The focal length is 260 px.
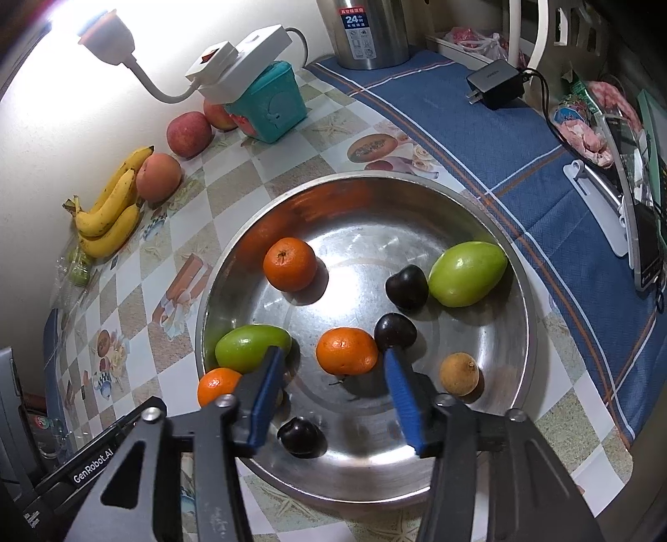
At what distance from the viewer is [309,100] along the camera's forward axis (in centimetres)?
28.7

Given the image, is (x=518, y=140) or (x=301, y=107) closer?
(x=518, y=140)

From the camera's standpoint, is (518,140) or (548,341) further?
(518,140)

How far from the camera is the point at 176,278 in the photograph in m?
0.24

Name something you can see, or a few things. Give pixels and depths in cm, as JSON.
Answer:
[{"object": "steel bowl", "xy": [517, 288], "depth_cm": 12.7}]

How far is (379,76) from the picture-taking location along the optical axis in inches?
10.78

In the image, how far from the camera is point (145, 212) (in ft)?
1.03

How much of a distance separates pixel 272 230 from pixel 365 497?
8.02 inches

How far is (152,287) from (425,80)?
449mm

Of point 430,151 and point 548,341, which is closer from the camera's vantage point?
point 548,341

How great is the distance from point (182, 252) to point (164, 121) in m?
0.27

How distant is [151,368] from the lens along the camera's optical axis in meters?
0.22

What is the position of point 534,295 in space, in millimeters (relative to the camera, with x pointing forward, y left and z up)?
(147, -151, -6)

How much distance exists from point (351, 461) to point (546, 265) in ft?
0.69

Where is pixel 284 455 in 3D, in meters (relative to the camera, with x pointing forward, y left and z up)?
(0.149, 0.033, -0.118)

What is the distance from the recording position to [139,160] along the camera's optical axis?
27.6cm

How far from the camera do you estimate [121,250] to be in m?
0.31

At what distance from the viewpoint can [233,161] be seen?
27.9 centimetres
